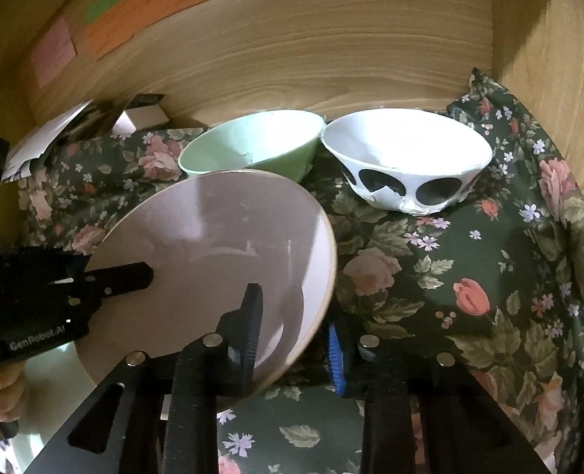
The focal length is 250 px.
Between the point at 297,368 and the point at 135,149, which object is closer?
the point at 297,368

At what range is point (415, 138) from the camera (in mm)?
218

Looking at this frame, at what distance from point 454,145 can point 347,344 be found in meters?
0.205

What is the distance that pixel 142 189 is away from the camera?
0.925 ft

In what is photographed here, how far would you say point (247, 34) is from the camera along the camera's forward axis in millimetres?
212

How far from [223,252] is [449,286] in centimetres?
15.6

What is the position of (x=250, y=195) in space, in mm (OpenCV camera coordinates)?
(-28, -28, 168)

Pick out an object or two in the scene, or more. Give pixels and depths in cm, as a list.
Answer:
- wooden back wall (335, 41): 21.0 cm

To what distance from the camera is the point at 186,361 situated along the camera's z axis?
65 mm

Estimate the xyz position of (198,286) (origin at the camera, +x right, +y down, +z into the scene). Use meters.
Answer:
(-0.065, 0.035, 0.167)

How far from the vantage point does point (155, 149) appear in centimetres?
25.5

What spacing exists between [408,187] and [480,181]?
0.116 m

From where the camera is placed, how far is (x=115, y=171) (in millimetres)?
246

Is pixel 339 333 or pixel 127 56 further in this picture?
pixel 127 56

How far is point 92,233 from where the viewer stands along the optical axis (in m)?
0.255

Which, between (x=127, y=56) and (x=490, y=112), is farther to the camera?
(x=127, y=56)

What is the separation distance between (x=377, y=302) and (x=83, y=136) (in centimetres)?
36.7

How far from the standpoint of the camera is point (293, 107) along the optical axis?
28.0cm
